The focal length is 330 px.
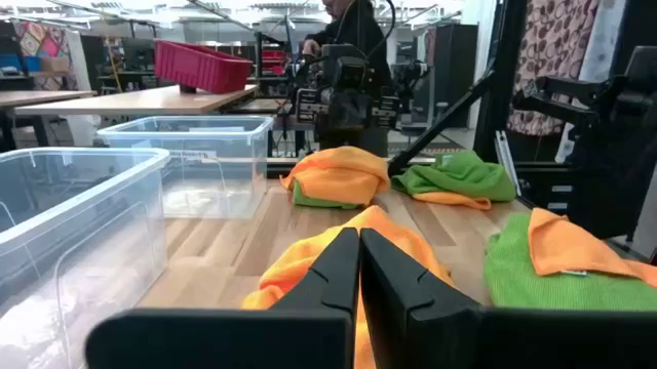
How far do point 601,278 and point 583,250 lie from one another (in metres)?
0.045

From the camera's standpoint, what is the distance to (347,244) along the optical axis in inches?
3.51

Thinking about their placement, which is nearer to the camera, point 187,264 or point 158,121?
point 187,264

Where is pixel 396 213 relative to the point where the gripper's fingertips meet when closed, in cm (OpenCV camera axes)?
(10.7, 2.8, 48.1)

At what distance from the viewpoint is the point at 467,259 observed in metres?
0.448

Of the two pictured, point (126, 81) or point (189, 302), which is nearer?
point (189, 302)

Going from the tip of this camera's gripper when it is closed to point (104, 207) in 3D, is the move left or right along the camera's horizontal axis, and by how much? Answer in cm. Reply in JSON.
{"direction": "left", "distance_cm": 20.3}

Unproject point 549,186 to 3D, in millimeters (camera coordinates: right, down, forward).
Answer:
(515, -3, 775)

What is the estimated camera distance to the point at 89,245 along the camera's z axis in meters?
0.276

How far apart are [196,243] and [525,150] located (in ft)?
11.534

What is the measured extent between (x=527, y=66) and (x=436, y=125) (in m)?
3.066

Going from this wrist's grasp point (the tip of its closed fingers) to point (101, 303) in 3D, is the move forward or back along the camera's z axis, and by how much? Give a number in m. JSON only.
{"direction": "forward", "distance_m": 0.192}

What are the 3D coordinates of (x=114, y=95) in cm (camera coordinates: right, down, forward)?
(-123.2, -52.3, 187.8)

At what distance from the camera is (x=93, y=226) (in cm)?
27.3

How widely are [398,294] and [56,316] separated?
0.976 ft

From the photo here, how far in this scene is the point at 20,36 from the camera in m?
4.226

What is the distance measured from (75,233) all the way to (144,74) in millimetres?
5466

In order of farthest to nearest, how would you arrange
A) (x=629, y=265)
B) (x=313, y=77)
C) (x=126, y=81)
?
1. (x=126, y=81)
2. (x=313, y=77)
3. (x=629, y=265)

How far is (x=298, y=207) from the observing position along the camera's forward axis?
61.4cm

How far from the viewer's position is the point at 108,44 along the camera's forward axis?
4.611 metres

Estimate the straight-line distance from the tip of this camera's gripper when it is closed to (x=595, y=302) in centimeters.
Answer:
31.5

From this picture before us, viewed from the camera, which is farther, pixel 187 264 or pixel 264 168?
pixel 264 168

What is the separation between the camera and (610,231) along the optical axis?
2.347 m

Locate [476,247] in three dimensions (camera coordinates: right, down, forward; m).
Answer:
(0.211, 0.087, 0.478)

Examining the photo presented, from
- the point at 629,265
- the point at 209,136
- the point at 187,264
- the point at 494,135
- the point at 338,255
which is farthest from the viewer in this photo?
the point at 494,135

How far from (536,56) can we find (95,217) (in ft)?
12.037

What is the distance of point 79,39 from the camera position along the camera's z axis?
4.538 meters
